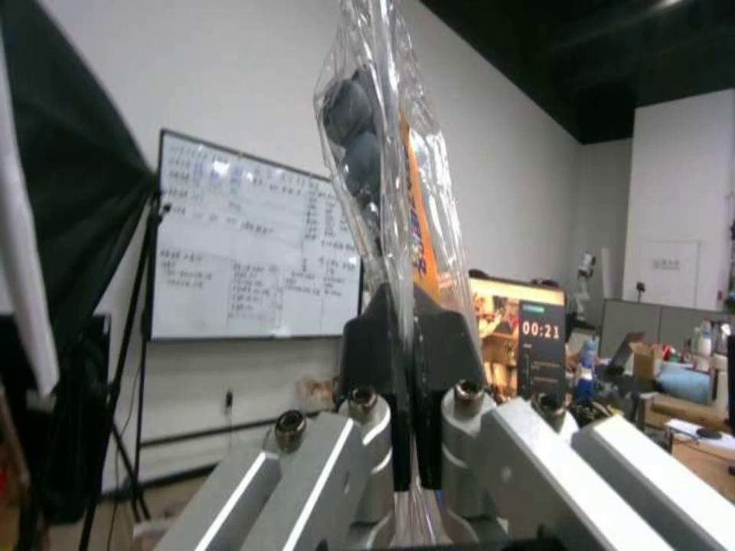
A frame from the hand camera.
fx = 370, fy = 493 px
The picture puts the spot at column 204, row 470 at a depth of 2.60 metres.
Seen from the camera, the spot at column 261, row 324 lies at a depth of 2.50 metres.
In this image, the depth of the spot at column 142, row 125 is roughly 2.09 metres.
